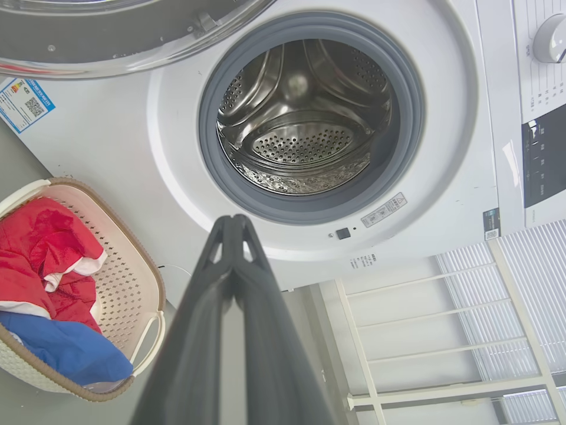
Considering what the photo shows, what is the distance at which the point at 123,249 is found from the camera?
1.654 ft

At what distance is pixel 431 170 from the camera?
489 millimetres

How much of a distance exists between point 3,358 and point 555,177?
0.842m

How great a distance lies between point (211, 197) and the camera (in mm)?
535

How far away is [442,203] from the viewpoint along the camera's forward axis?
1.667 feet

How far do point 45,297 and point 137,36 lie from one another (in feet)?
1.188

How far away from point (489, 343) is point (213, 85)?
1.825 m

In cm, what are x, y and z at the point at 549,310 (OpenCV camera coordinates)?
(127.5, 46.8, 149.1)

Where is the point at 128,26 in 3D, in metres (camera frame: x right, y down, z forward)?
(-0.136, -0.165, 0.233)

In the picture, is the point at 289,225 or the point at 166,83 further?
the point at 289,225

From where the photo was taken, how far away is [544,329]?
1493 mm

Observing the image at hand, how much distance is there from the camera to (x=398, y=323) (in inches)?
71.80

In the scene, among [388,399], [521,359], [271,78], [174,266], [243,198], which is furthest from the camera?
[388,399]

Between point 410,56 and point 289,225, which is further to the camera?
point 289,225

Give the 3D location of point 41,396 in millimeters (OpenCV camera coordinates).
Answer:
(-383, 297, 407)

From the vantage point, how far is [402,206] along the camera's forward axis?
0.535 m

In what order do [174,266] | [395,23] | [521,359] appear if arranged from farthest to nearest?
[521,359]
[174,266]
[395,23]

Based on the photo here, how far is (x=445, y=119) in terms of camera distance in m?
0.438

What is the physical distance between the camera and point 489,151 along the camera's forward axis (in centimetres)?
45.7

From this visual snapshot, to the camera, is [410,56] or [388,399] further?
[388,399]

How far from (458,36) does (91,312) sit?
2.367 feet

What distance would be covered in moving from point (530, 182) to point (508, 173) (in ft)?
0.160

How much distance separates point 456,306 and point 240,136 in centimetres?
157.6
